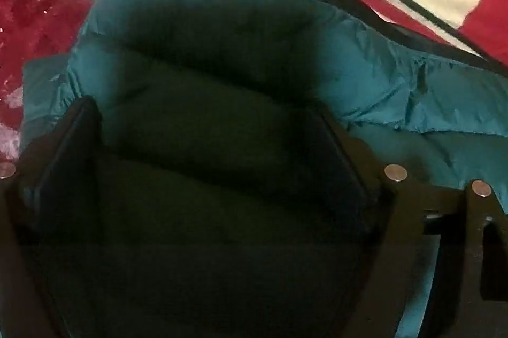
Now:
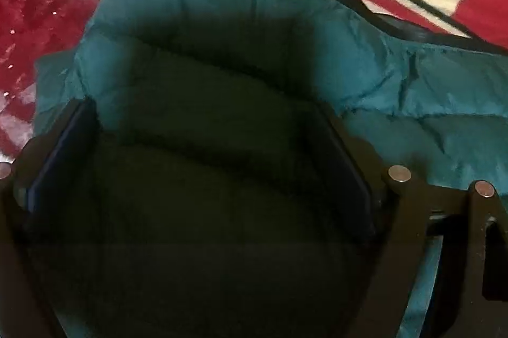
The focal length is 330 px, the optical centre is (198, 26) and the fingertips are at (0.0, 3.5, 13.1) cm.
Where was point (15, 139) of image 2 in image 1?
[0, 145]
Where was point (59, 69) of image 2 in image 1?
[50, 74]
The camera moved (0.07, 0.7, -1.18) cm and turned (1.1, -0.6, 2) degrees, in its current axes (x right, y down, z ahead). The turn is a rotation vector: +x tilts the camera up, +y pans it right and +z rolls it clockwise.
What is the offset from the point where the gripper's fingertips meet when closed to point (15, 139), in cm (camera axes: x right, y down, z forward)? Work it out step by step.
Match in image 1: (0, 145)
Lens distortion: too large to triangulate
Depth ≈ 15.9 cm
Right of the camera ≈ -10.4 cm
Down from the camera ≈ 6.4 cm
Offset = (right, down, depth) - fingertips = (-10.4, 6.4, 15.9) - (0.0, 3.5, 13.1) = (-10.4, 2.9, 2.8) cm
Would closing now pinch that exact spot? no
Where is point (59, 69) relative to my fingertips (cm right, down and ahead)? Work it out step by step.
Match in image 1: (50, 74)
Lens distortion: too large to triangulate
Depth ≈ 14.8 cm
Right of the camera ≈ -6.7 cm
Down from the camera ≈ 2.1 cm
Offset = (right, down, depth) - fingertips = (-6.7, 2.1, 14.8) - (0.0, 3.5, 13.1) = (-6.7, -1.4, 1.7) cm
Would closing now pinch that exact spot? no
